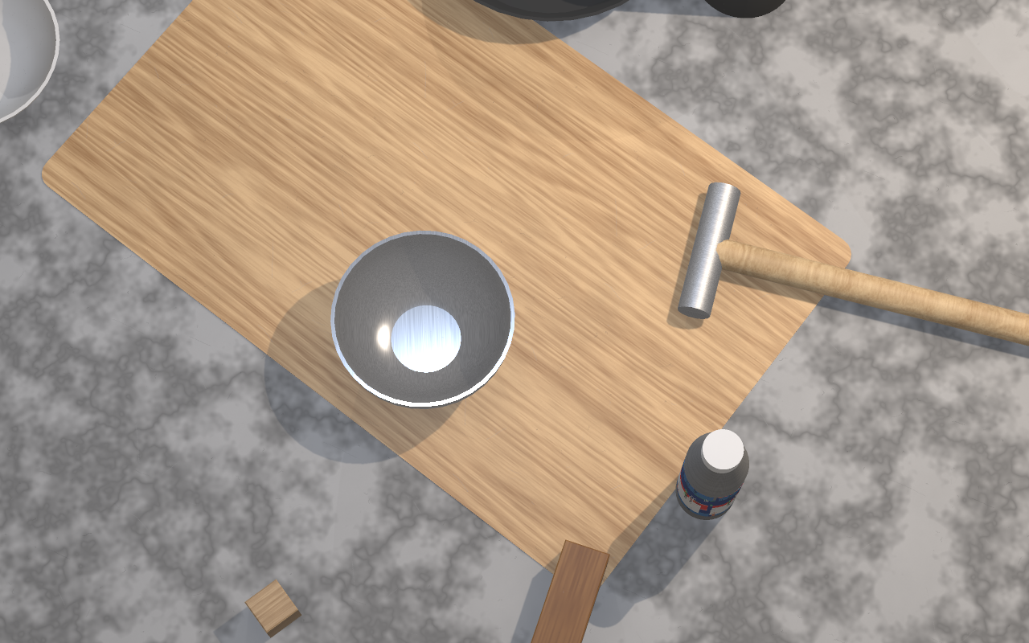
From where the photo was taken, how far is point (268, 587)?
1.554m

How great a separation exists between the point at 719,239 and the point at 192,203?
43.6cm

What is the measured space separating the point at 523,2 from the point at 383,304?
0.965 feet

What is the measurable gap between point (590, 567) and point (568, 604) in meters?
0.033

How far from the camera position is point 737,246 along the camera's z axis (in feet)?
5.375

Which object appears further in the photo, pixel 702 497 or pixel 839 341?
pixel 839 341

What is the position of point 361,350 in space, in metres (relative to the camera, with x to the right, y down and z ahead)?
(-0.123, 0.023, 1.618)

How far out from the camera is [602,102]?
170.1cm

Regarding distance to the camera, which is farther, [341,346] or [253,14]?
[253,14]

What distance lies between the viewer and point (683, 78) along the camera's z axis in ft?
5.603

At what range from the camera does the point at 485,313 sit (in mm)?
1629

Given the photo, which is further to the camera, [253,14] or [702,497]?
[253,14]

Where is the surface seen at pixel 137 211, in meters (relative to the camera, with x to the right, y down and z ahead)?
(-0.312, -0.091, 1.673)

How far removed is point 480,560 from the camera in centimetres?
159.0

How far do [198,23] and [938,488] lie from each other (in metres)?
0.727

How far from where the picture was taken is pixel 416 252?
1624mm

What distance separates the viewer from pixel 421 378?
1.626 meters
